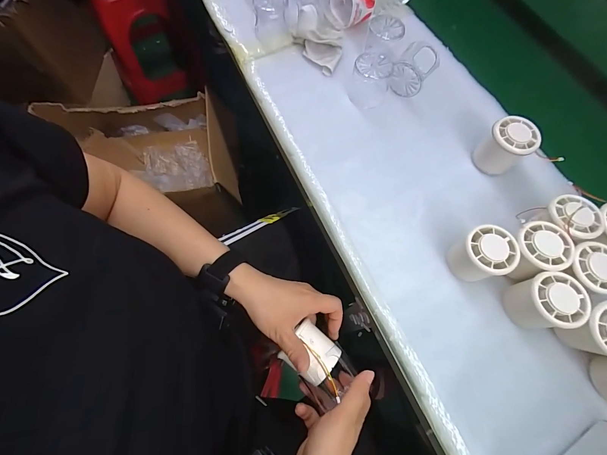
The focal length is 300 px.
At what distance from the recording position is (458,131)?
1.450 ft

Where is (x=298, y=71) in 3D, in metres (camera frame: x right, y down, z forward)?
(-0.008, -0.257, 0.493)

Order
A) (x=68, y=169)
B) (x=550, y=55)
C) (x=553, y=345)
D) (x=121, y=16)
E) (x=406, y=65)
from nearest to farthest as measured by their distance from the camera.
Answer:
(x=68, y=169) < (x=553, y=345) < (x=406, y=65) < (x=550, y=55) < (x=121, y=16)

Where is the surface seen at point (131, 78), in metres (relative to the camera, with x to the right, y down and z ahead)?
(-0.740, -0.641, 1.291)

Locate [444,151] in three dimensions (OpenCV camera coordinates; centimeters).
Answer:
(20.6, -11.1, 43.7)

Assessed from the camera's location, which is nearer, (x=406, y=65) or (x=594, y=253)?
(x=594, y=253)

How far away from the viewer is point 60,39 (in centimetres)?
125.9

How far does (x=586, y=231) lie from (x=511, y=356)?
15.9 cm

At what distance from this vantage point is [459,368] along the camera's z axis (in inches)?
13.17

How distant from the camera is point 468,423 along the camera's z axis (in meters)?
0.310

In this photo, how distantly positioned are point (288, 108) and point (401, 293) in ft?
1.086

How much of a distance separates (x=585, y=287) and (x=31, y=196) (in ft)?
1.574

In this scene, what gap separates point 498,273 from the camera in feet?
1.033

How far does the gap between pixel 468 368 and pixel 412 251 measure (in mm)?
142

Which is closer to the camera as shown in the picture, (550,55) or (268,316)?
(268,316)

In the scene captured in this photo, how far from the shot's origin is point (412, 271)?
0.367 meters

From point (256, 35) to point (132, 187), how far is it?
36.3 centimetres

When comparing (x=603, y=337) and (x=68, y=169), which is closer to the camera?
(x=68, y=169)

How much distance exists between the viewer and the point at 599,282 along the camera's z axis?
312 millimetres

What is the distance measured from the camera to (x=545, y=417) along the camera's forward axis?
1.026 feet

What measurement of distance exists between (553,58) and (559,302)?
62.5 cm

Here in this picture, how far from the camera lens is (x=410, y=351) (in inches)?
13.08

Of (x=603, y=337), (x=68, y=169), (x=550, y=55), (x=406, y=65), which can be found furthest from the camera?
(x=550, y=55)
